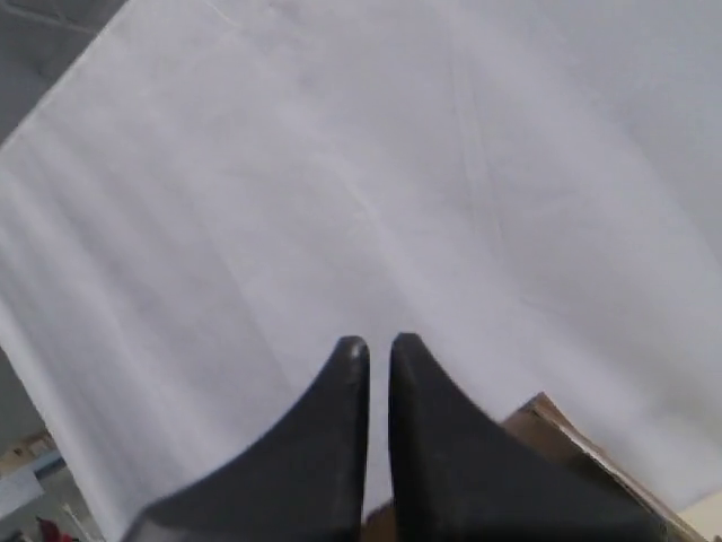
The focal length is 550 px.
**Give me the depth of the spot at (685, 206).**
613 millimeters

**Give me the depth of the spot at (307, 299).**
743 millimeters

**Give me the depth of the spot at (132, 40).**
783 millimeters

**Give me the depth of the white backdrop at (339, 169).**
715 millimeters

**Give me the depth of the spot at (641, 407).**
648 millimeters

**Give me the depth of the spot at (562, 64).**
634 millimeters

